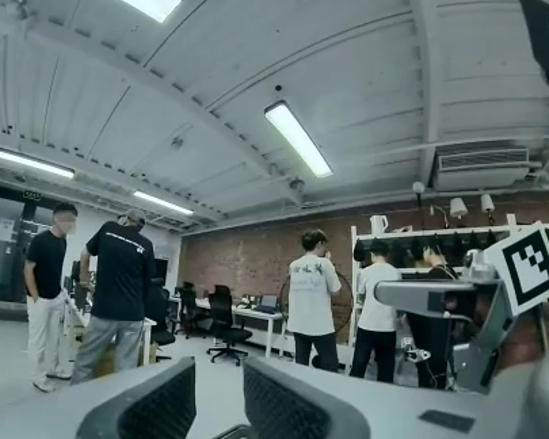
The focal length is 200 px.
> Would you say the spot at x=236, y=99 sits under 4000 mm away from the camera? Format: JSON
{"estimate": true}
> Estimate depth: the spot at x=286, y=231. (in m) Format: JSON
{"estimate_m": 4.024}
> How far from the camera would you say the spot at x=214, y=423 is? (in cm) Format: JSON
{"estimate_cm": 111.4}
